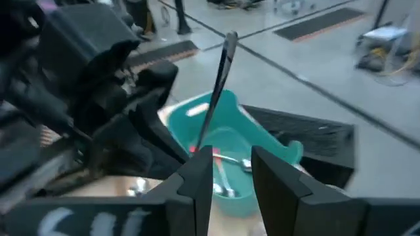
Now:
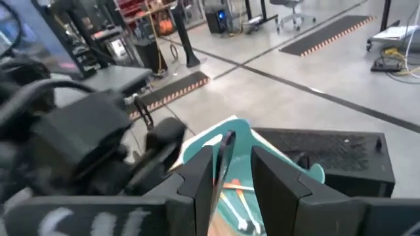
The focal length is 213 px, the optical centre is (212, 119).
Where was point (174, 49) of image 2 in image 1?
[166, 12]
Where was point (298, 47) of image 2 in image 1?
[292, 32]
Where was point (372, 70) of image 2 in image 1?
[357, 66]
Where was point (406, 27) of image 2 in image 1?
[397, 29]
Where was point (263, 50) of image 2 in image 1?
[258, 28]
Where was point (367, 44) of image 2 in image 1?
[358, 40]
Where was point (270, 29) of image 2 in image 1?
[267, 8]
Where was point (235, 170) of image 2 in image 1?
[217, 141]
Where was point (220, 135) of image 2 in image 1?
[206, 103]
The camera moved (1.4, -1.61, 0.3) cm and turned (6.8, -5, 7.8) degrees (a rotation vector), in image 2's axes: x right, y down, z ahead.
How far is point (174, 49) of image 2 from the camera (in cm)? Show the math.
In image 1: (166, 12)
Lens distortion: small
Without the rotation = (166, 12) rotated by (-6.8, 5, -7.8) degrees = (175, 49)
Parallax in x = 175 - 174 = 1 px, too small to triangulate
Estimated depth: about 427.5 cm
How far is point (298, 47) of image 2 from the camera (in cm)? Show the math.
In image 1: (292, 32)
Lens distortion: small
Without the rotation = (292, 32) rotated by (-6.8, 5, -7.8) degrees = (299, 47)
Parallax in x = 299 - 298 = 1 px, too small to triangulate
Estimated depth: about 305.6 cm
